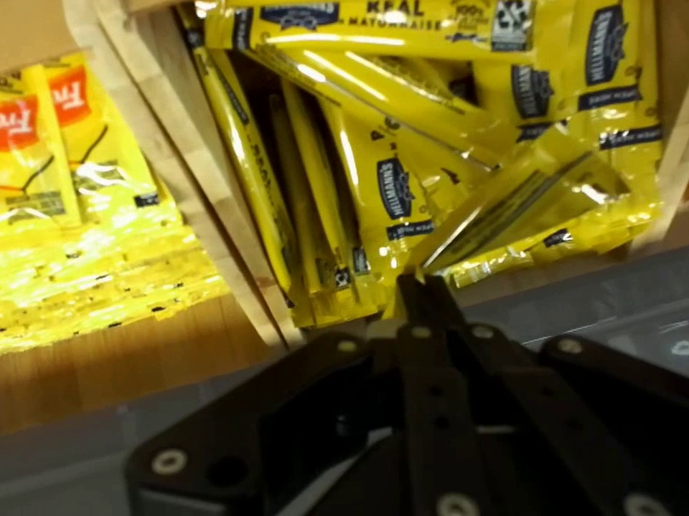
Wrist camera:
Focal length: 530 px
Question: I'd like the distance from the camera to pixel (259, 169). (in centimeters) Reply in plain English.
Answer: The camera is separated from pixel (259, 169) by 18.2 cm.

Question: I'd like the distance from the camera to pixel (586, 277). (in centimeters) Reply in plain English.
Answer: The camera is separated from pixel (586, 277) by 24.9 cm.

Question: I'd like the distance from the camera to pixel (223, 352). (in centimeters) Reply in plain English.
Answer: The camera is separated from pixel (223, 352) by 25.6 cm.

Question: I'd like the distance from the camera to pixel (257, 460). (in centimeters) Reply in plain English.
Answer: The camera is separated from pixel (257, 460) by 8.8 cm.

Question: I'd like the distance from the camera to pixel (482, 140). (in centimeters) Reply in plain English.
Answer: The camera is separated from pixel (482, 140) by 17.4 cm.

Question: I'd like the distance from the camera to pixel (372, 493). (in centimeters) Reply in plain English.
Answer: The camera is separated from pixel (372, 493) by 8.2 cm.

